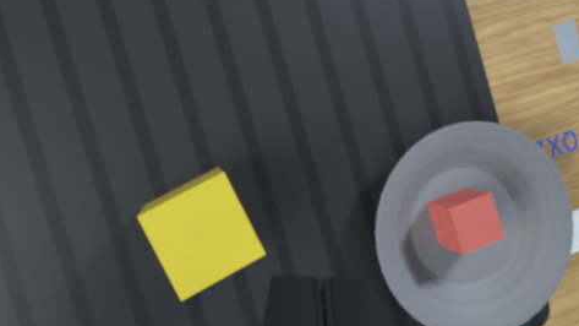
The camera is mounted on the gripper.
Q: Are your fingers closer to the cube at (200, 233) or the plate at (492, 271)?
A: the cube
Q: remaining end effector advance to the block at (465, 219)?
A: 7.1 inches
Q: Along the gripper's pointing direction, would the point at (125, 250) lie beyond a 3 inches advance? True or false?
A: true
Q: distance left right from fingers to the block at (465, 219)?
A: 4.4 inches to the right
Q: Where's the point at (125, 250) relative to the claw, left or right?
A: left
